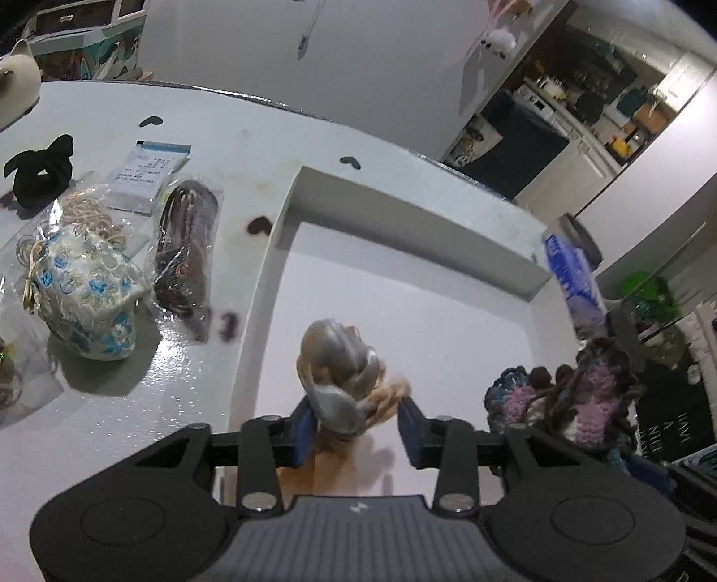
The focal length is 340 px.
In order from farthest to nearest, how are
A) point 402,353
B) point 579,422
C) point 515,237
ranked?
point 515,237 → point 402,353 → point 579,422

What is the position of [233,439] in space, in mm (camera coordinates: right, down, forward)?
(-37, 34, 92)

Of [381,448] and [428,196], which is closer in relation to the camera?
[381,448]

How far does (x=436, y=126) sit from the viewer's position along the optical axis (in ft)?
3.133

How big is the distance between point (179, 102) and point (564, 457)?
0.504 meters

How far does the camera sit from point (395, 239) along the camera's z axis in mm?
320

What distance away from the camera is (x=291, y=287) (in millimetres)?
255

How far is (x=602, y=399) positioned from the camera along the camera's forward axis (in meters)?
0.118

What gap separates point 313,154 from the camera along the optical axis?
357 mm

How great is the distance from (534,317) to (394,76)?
0.875 metres

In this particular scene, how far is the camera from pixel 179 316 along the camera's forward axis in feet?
0.688

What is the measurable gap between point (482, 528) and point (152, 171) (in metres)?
0.340

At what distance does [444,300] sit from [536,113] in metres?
1.158

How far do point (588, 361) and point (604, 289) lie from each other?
1820 mm

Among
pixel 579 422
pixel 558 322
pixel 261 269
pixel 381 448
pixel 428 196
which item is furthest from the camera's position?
pixel 428 196

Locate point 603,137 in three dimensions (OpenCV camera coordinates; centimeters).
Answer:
(194.2, -149.8, 176.7)

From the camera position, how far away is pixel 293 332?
9.36 inches

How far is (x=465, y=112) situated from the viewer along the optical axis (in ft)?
2.931

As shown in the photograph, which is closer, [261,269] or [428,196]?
[261,269]

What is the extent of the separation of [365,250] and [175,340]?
184 mm

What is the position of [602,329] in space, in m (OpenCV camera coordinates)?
(0.315, 0.004, 0.343)

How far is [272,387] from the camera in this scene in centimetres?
21.3

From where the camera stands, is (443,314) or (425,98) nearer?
(443,314)
